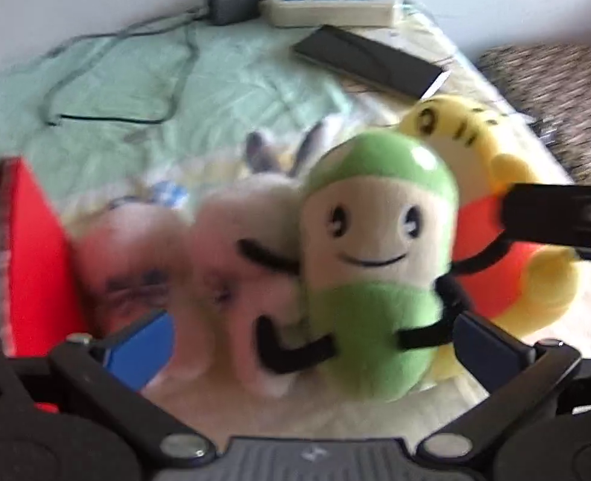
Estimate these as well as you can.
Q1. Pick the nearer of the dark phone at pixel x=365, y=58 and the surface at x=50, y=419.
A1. the surface at x=50, y=419

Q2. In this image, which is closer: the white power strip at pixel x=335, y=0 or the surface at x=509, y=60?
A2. the white power strip at pixel x=335, y=0

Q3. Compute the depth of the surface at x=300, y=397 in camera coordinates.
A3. 27.0 cm

